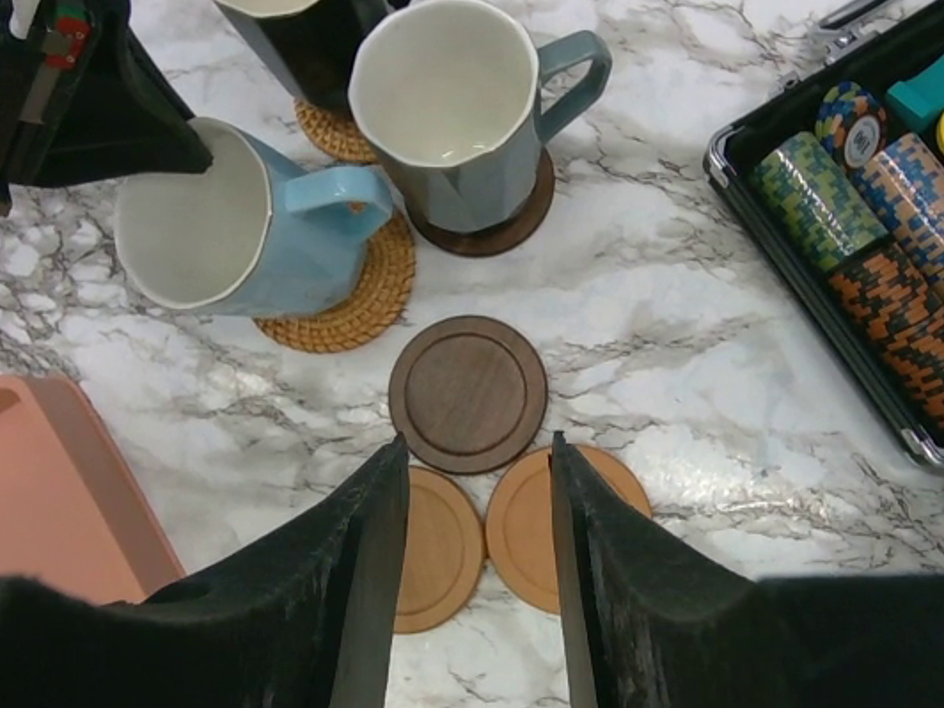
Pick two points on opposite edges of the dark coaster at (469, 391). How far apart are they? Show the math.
Actual size ≈ 8.8 cm
Edges: (426, 330), (512, 459)
Size in pixels = √((512 - 426)² + (459 - 330)²) = 155 px
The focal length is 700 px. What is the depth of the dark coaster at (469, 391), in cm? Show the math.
Distance = focal length × actual size / size in pixels = 700 × 8.8 / 155 = 39.7 cm
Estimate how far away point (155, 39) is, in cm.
45.8
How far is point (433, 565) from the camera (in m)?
0.377
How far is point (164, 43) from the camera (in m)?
0.457
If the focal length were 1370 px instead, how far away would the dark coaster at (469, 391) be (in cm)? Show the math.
Distance = focal length × actual size / size in pixels = 1370 × 8.8 / 155 = 77.8 cm
